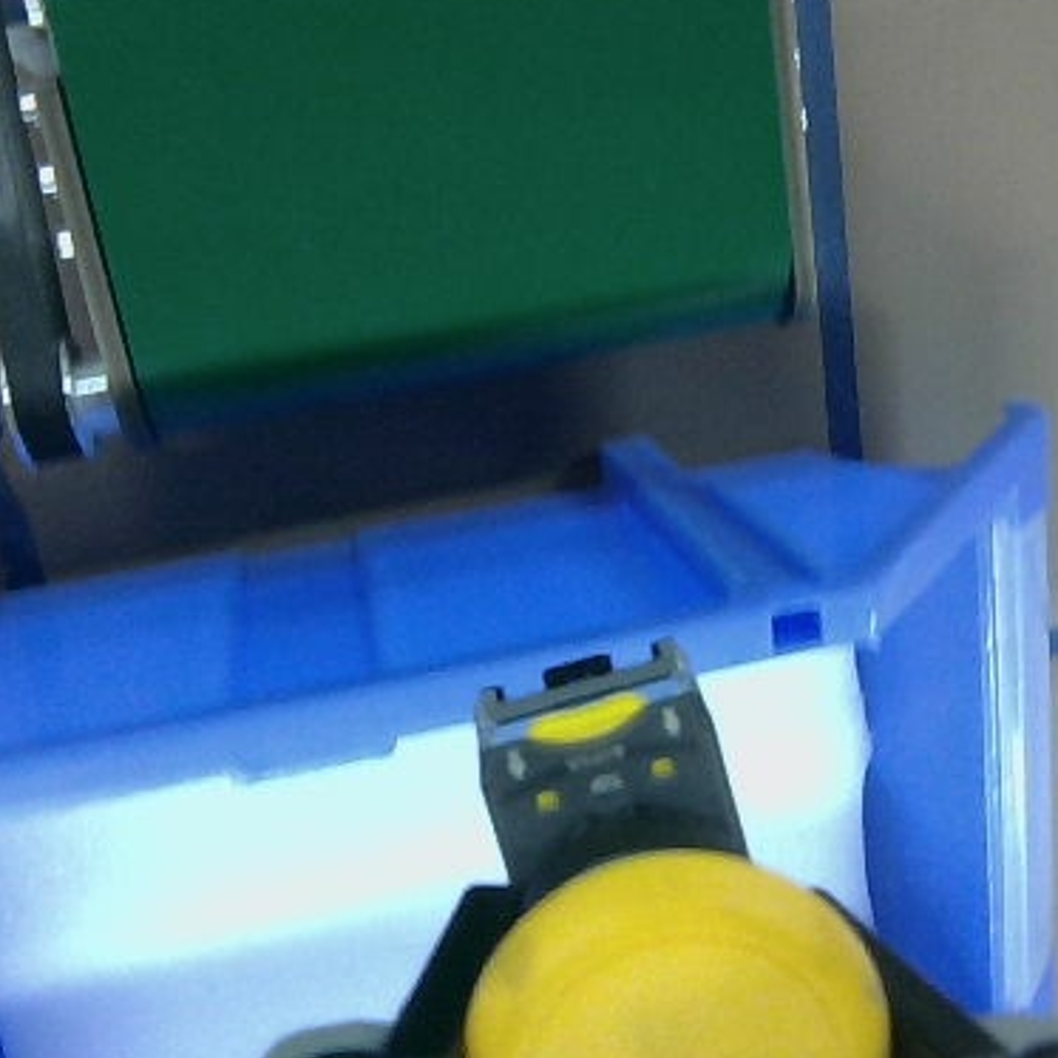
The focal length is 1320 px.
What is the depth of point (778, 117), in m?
0.295
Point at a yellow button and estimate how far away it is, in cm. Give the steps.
Position in the image: (685, 1005)
Endpoints: (472, 1005), (883, 1005)
Apparent size = 883 - 472 = 411 px
Real size ≈ 3.9 cm
Depth = focal length · real size / apparent size = 1320 · 3.9 / 411 = 12.5 cm
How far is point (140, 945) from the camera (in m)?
0.365
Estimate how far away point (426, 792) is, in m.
0.369
